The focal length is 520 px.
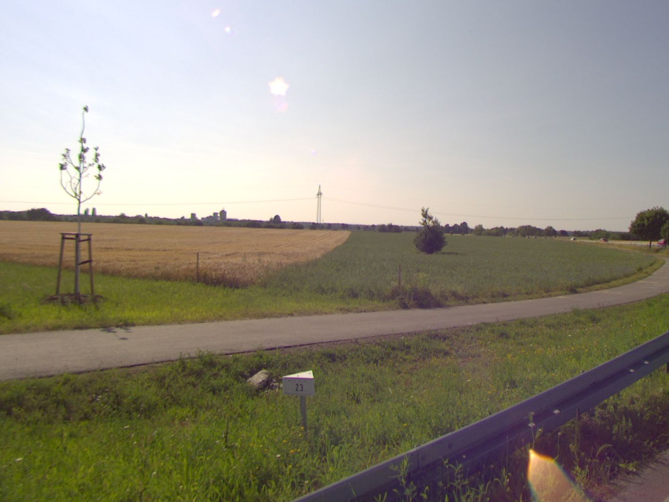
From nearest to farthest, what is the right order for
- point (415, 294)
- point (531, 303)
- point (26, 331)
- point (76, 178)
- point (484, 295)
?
point (26, 331) → point (76, 178) → point (415, 294) → point (531, 303) → point (484, 295)

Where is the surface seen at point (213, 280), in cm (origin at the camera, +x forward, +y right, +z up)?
(1956, -443, -105)

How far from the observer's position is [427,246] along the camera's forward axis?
73990 mm

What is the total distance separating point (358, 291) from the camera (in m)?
18.1

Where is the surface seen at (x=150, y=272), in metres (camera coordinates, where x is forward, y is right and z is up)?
(21.21, -7.27, -0.81)

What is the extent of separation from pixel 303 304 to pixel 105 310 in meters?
5.14

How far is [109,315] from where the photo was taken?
11663mm

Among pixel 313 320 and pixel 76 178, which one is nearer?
pixel 313 320

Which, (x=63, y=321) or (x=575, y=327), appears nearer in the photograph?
(x=63, y=321)

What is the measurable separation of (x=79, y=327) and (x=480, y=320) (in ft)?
29.9

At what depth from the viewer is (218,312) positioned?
12.9 meters

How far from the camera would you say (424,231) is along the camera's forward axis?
7501 cm

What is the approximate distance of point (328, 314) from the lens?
44.0 ft

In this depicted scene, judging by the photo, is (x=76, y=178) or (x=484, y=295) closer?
(x=76, y=178)

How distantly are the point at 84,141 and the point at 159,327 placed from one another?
23.5 ft

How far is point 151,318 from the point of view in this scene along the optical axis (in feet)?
36.6

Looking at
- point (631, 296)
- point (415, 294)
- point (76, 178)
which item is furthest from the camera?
point (631, 296)

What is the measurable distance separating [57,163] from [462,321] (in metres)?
11.0

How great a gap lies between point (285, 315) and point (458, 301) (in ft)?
23.9

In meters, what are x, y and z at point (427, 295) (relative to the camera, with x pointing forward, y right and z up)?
(17.27, 3.15, -1.44)

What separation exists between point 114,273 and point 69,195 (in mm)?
8800

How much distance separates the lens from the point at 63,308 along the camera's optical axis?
1279cm

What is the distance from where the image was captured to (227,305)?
1350cm
